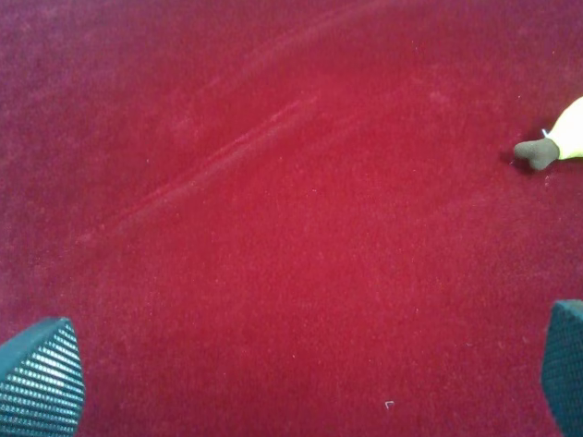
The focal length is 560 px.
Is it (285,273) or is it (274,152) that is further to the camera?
(274,152)

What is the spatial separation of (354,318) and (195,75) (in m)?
0.27

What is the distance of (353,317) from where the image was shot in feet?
1.25

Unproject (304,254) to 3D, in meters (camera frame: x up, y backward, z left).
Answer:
(-0.026, -0.409, -0.009)

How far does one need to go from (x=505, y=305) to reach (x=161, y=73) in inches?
13.84

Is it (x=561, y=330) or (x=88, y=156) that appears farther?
(x=88, y=156)

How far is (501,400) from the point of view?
35.0 centimetres

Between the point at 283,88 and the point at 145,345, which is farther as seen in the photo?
the point at 283,88

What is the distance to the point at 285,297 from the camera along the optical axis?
39.0cm

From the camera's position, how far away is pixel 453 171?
1.472 feet

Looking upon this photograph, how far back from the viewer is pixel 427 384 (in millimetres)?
356

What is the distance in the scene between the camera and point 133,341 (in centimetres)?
37.5

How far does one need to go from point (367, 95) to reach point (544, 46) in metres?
0.18

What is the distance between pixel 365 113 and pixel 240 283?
19.0cm

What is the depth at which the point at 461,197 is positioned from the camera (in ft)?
1.43

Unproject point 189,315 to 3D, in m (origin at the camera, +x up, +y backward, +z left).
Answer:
(-0.066, -0.385, 0.069)

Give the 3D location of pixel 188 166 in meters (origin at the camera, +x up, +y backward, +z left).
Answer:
(0.042, -0.456, 0.084)

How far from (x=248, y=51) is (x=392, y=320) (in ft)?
0.96

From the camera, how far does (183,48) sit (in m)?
0.54

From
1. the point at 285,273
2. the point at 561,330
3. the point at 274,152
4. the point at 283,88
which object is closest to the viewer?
the point at 561,330

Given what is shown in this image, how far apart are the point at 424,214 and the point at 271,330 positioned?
0.481ft

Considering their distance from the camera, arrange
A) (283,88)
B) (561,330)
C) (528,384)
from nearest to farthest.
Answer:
1. (561,330)
2. (528,384)
3. (283,88)

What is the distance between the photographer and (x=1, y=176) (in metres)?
0.45
